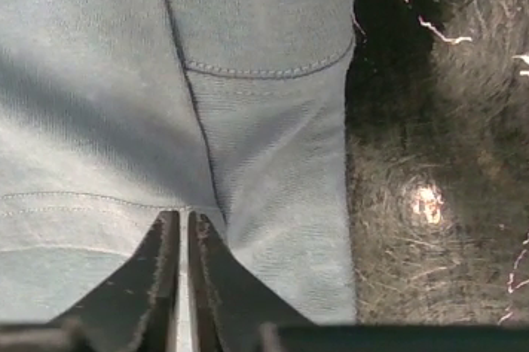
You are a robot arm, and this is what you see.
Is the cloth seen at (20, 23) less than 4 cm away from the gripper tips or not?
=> no
